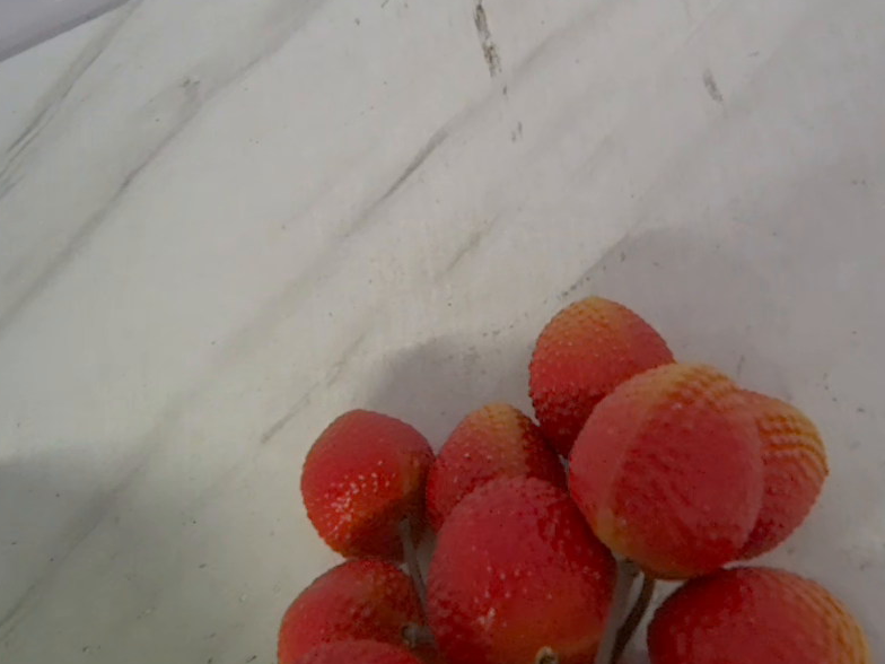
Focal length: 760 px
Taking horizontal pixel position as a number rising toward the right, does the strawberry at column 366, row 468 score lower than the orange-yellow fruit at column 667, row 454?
yes
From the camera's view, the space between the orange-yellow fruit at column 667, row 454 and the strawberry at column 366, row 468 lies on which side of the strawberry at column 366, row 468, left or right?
right
